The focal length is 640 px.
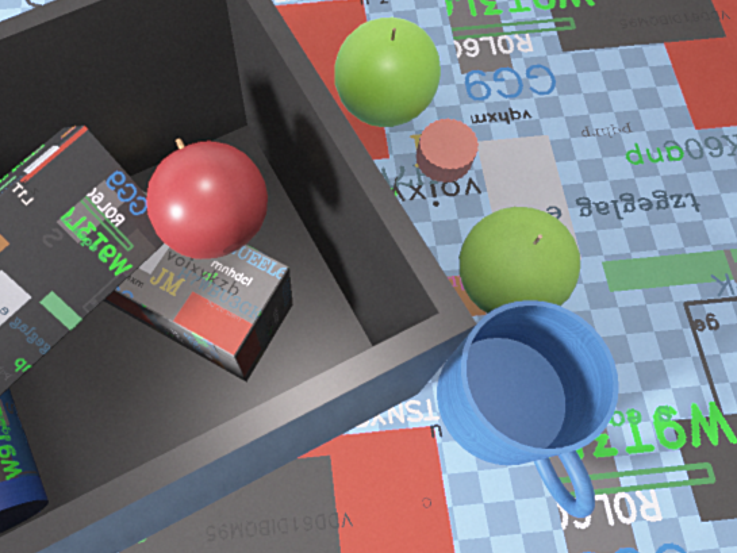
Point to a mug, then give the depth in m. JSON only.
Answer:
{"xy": [532, 394], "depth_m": 0.448}

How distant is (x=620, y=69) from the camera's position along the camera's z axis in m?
0.556

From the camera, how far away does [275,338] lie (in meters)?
0.448

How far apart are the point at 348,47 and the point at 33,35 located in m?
0.218

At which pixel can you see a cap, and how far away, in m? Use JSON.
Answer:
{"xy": [446, 150], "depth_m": 0.492}

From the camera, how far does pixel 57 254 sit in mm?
306

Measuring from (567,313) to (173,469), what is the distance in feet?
0.805

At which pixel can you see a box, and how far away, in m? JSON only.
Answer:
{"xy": [25, 261], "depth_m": 0.298}

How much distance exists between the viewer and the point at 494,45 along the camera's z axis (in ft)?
1.824

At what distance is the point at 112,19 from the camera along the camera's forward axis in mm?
350

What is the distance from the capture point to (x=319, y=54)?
540 millimetres

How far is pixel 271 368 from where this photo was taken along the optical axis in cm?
44.0

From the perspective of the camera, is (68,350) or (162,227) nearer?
(162,227)

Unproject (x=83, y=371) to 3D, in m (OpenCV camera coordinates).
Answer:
(-0.198, 0.066, 0.428)

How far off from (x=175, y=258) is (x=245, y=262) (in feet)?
0.142

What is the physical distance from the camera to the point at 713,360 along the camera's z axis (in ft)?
1.548

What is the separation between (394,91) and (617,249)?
0.664 ft

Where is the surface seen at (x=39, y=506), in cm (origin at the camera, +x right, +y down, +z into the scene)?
(-20.2, 14.1, 37.5)
